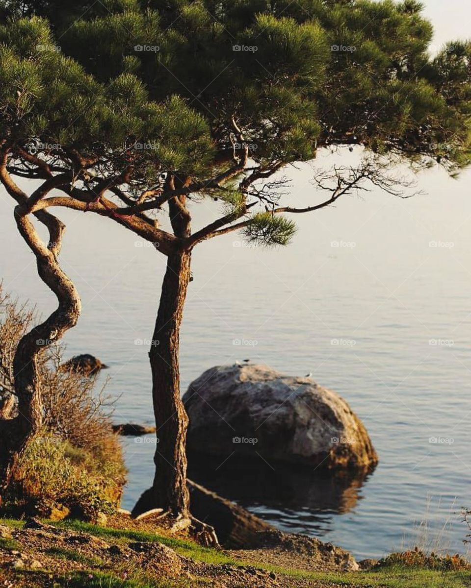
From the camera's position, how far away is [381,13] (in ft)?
45.8

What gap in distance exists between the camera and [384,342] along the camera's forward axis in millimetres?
33781

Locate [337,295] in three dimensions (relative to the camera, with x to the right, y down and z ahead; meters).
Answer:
(5.15, 0.09, 43.75)

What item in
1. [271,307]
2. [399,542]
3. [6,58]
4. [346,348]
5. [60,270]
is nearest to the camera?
[6,58]

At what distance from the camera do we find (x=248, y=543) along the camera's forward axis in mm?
15430

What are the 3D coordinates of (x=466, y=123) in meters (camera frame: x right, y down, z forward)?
(3.95, -2.91, 14.82)

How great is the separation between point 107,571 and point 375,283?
40.8 metres

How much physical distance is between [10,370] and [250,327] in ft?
60.9

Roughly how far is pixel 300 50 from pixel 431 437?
1482cm

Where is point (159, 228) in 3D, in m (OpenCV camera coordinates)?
(-1.30, -1.13, 14.94)

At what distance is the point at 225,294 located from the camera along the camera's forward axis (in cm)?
4294

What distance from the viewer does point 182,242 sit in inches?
573

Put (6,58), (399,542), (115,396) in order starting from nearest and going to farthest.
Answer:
(6,58) → (399,542) → (115,396)

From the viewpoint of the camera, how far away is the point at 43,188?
12070mm

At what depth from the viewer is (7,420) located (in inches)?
516

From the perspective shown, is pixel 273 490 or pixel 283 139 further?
pixel 273 490

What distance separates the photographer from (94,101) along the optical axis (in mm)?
10789

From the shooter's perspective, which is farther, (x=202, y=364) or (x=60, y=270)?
(x=202, y=364)

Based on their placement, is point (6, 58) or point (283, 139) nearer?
point (6, 58)

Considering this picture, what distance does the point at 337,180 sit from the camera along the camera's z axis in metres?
15.0

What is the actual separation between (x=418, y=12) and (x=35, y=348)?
8743mm

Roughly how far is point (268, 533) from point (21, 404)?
5438 millimetres

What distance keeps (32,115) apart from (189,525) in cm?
732
